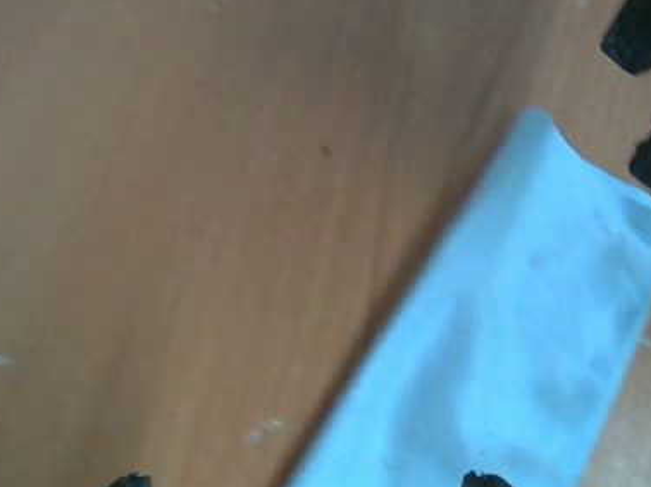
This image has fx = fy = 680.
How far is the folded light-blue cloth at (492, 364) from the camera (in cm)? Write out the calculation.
Actual size ≈ 6.6 cm
Endpoints: (400, 305), (600, 433)
Size in pixels = √((600 - 400)² + (433 - 305)²) = 237 px
Depth = focal length · actual size / size in pixels = 680 · 6.6 / 237 = 18.9 cm
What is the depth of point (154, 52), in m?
0.21
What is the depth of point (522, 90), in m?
0.22
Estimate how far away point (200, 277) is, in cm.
18.9
